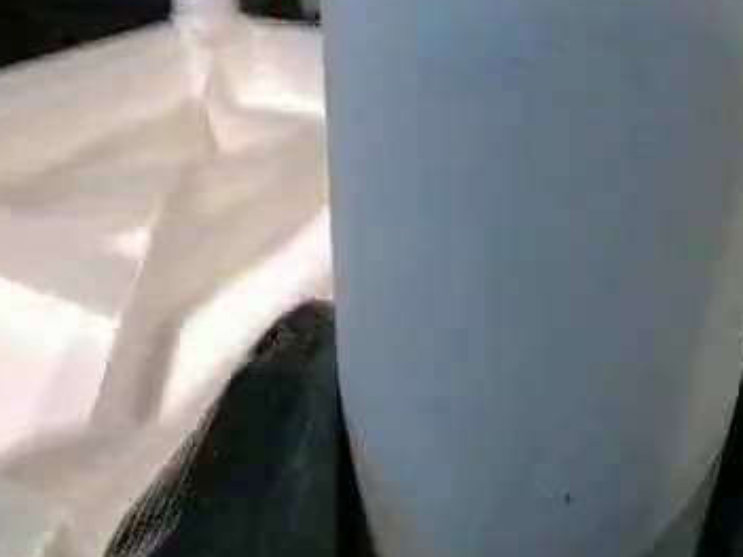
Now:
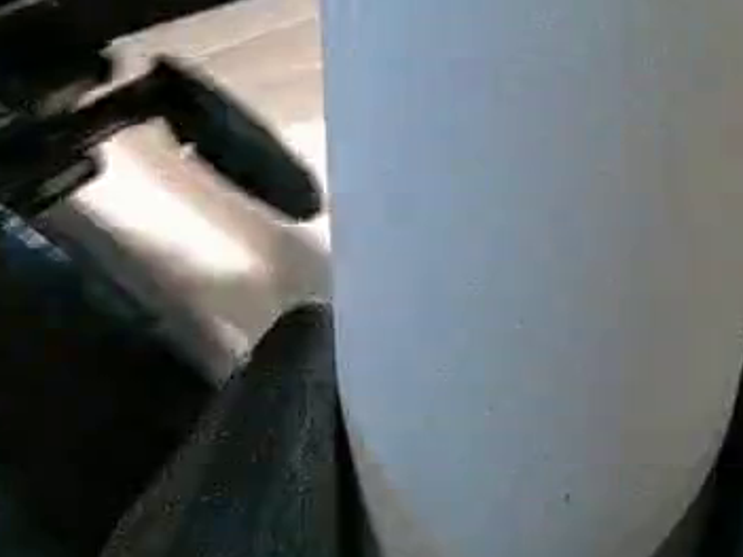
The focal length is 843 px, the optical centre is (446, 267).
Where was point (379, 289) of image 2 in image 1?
moved
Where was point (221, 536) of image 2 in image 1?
on the gripper
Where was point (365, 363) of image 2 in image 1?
moved
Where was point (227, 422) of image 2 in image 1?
on the gripper
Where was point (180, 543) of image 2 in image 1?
on the gripper
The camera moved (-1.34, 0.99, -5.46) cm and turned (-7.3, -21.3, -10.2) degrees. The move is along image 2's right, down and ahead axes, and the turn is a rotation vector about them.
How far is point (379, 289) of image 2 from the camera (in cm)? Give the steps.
Match in image 1: it moved, so can't triangulate
Depth by eye ≈ 6.2 cm
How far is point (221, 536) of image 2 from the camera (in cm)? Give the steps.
Match in image 1: it moves with the camera, so can't triangulate
Depth by eye ≈ 5.4 cm
